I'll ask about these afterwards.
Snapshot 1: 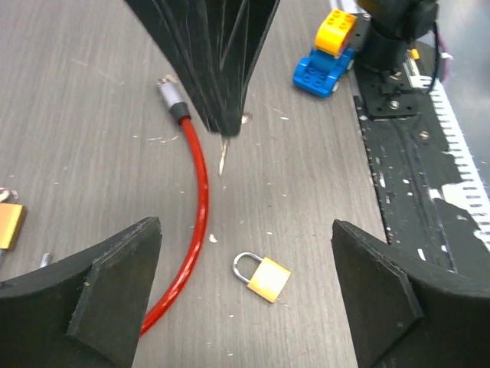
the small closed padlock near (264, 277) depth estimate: 13.2 inches
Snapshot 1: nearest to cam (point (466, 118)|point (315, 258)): point (315, 258)
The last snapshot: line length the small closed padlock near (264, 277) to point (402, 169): 8.5 inches
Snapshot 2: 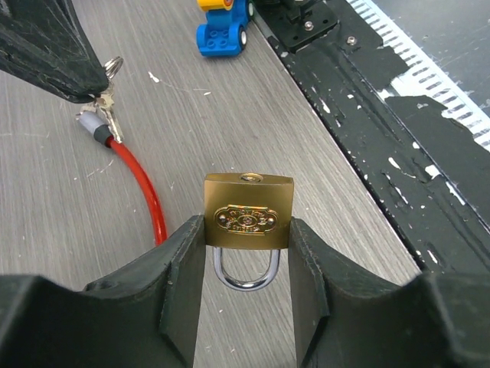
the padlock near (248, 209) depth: 5.3 inches
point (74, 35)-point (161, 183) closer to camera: point (74, 35)
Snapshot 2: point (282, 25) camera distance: 16.1 inches
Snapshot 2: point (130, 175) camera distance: 15.4 inches
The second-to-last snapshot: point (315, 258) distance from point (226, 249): 3.8 inches
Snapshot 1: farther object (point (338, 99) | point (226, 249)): point (338, 99)
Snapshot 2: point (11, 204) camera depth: 16.8 inches
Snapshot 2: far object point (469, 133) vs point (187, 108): point (187, 108)
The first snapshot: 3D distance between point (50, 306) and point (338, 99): 17.3 inches
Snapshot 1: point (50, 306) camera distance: 2.7 inches
